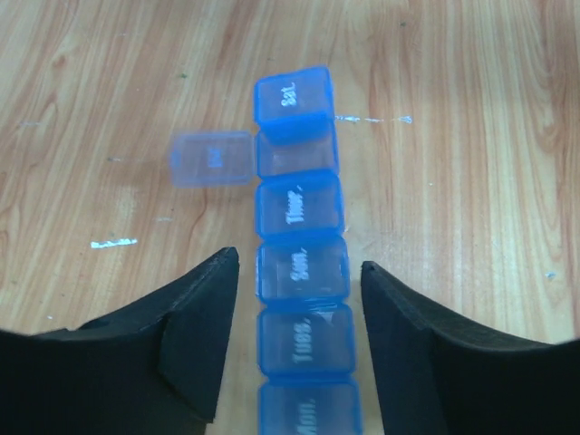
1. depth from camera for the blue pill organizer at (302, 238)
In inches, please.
Its depth is about 6.1 inches.
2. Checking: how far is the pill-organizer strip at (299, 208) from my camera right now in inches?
Somewhere near 6.2 inches.
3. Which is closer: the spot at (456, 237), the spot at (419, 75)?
That's the spot at (456, 237).
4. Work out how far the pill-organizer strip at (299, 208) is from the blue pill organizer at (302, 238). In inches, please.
About 0.5 inches, straight-line.
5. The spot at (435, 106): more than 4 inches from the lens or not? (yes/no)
Yes
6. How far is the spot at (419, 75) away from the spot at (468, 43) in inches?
Best guess: 1.4 inches.
